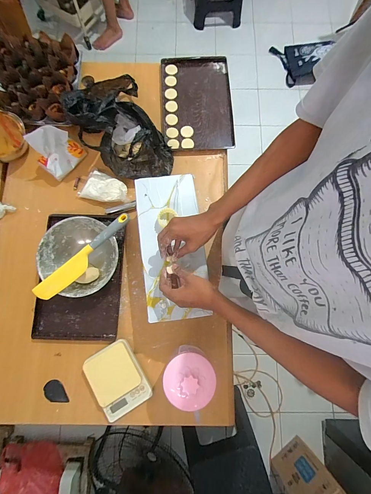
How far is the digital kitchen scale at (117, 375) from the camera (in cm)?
65.6
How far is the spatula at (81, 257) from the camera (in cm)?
64.5
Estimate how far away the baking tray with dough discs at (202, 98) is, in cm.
83.9
